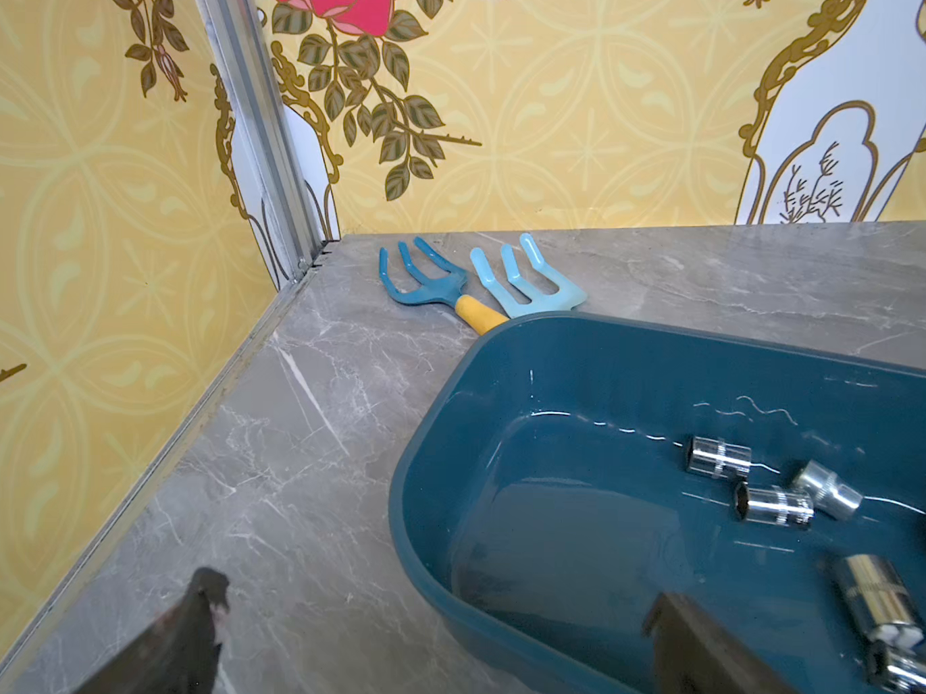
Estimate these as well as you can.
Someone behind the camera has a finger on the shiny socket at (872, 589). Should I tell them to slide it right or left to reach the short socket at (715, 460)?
Left.

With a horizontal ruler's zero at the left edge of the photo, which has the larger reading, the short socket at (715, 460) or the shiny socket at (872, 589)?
The shiny socket.

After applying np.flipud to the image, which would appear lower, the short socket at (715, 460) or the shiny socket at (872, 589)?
The short socket.

